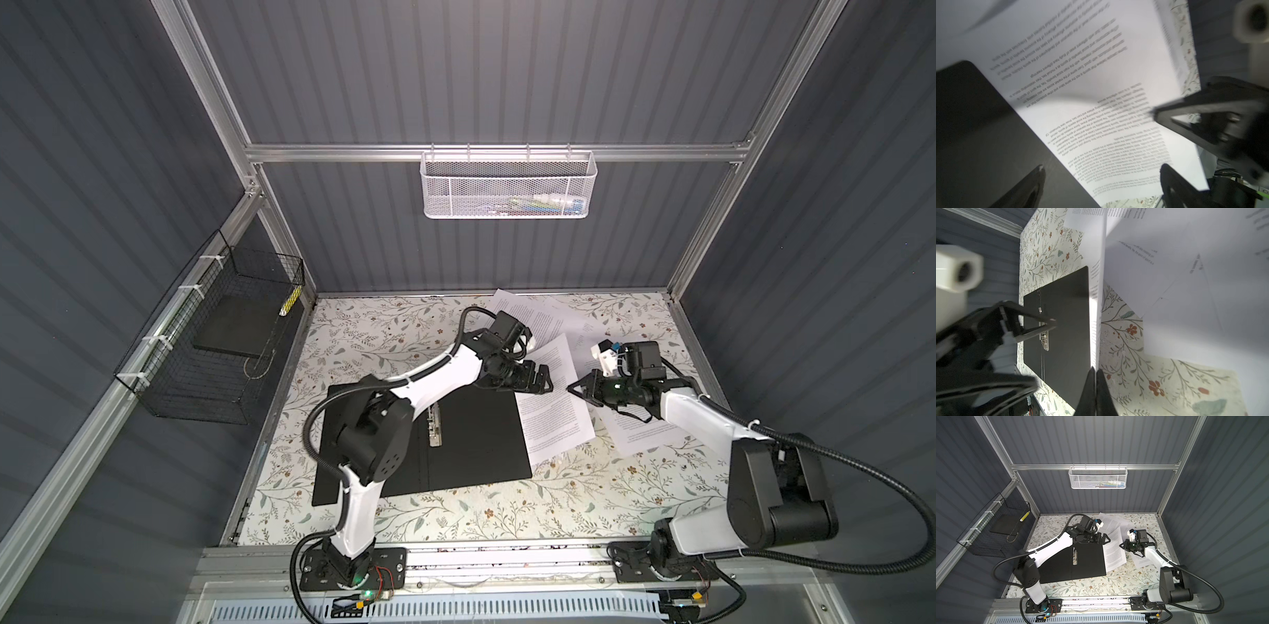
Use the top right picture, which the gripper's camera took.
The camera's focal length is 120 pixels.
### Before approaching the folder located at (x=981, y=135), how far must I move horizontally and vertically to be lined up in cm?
The offset is 13.1 centimetres to the left and 0.2 centimetres up.

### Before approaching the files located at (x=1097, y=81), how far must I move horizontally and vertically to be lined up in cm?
The offset is 0.4 centimetres to the left and 4.8 centimetres up.

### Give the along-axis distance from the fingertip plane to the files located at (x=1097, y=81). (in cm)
Around 7.3 centimetres forward.

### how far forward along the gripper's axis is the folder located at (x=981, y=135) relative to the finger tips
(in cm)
4.0 centimetres along the approach axis.

